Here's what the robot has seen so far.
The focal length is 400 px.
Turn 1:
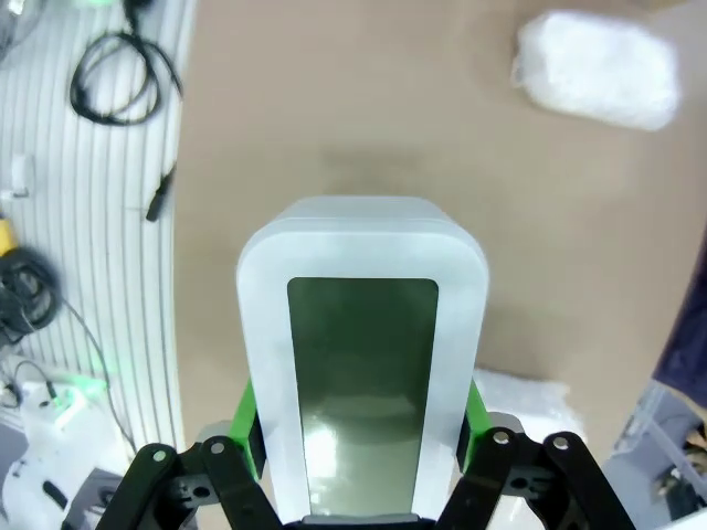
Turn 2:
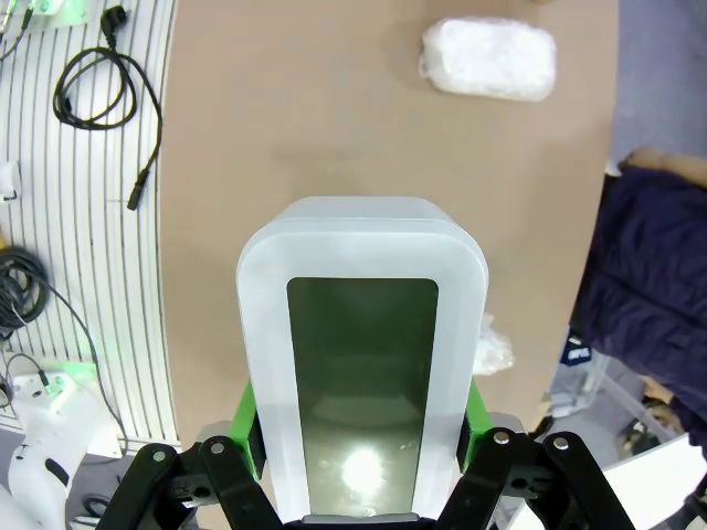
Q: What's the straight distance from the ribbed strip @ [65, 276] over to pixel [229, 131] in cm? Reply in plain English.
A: My estimate is 41.6 cm.
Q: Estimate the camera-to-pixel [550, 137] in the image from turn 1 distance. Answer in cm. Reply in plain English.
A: Pixel [550, 137] in the image from turn 1 sits about 33.1 cm away.
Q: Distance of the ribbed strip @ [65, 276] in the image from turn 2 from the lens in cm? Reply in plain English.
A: I'd say 56.6 cm.
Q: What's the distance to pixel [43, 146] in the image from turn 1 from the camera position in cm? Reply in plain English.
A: 44.7 cm, roughly.
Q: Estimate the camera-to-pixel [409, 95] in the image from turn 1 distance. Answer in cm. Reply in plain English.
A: Looks like 32.1 cm.
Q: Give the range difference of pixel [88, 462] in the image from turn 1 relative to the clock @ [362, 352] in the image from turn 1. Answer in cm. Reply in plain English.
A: Pixel [88, 462] in the image from turn 1 is 42.7 cm farther back.
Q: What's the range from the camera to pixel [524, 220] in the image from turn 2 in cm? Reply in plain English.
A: 50.9 cm, roughly.
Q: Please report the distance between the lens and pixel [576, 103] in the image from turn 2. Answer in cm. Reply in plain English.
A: The depth is 46.2 cm.
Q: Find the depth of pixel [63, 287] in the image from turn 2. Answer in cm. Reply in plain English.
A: It's roughly 57.2 cm from the lens.
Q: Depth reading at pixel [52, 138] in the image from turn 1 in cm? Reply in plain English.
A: 44.4 cm or so.
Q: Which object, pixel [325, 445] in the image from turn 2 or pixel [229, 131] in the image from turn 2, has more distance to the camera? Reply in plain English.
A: I think pixel [229, 131] in the image from turn 2.
